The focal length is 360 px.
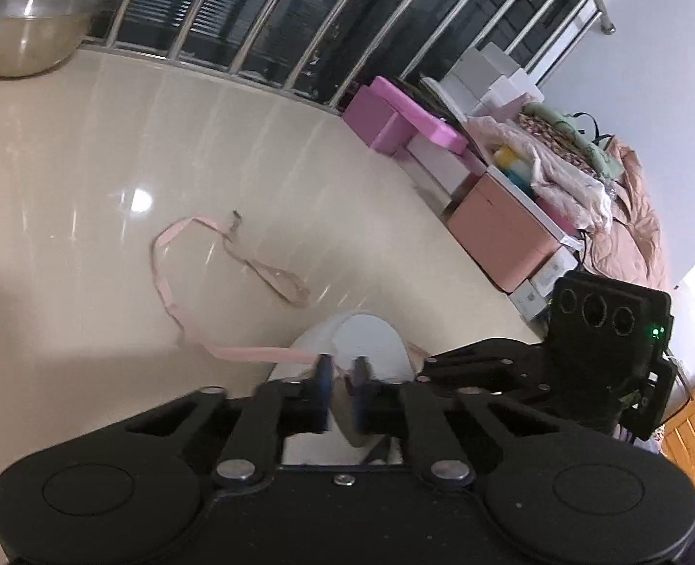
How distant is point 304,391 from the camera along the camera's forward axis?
0.096 meters

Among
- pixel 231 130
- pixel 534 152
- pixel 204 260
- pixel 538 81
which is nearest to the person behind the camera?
pixel 204 260

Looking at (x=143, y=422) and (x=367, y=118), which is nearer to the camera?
(x=143, y=422)

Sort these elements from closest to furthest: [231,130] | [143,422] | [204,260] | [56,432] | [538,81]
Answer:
[143,422] → [56,432] → [204,260] → [231,130] → [538,81]

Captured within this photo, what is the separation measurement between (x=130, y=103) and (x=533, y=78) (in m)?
1.121

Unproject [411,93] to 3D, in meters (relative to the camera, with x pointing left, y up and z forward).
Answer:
(-0.130, 0.380, 0.657)

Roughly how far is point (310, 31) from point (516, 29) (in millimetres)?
601

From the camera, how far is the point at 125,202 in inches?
9.65

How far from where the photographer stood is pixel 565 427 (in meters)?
0.061

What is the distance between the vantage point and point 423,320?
0.366m

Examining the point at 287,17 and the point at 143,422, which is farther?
the point at 287,17

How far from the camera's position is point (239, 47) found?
53.7cm

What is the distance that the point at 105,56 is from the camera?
387 mm

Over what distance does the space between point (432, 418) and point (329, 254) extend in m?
0.287

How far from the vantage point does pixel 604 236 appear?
69.2cm

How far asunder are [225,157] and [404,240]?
0.813 feet

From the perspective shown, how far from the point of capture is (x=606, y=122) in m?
0.829

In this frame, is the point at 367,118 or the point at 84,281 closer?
the point at 84,281

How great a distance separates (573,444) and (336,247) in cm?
32.7

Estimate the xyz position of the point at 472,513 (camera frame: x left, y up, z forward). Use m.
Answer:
(-0.019, -0.035, 0.045)

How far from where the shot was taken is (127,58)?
0.420m

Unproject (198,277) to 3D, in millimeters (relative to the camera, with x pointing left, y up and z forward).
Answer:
(105, 3, 242)

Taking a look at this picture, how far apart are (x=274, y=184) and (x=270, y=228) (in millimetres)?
85
